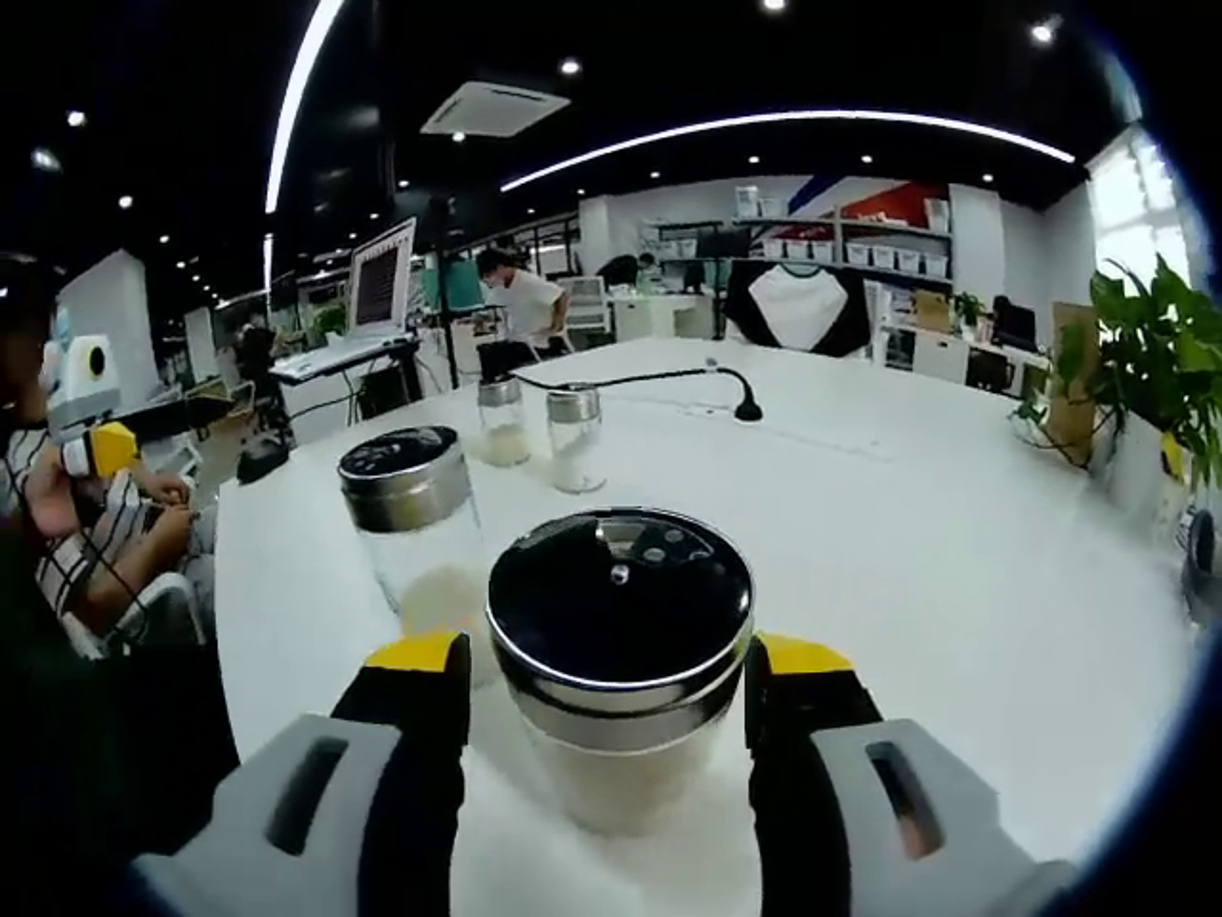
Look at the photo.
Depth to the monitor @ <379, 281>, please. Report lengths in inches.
approximately 28.2 in
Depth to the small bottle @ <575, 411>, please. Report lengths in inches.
approximately 12.6 in
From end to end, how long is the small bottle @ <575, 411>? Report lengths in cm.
approximately 8.9 cm
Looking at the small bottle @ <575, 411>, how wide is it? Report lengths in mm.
approximately 40 mm
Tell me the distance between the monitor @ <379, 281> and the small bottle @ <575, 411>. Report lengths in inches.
approximately 27.9 in
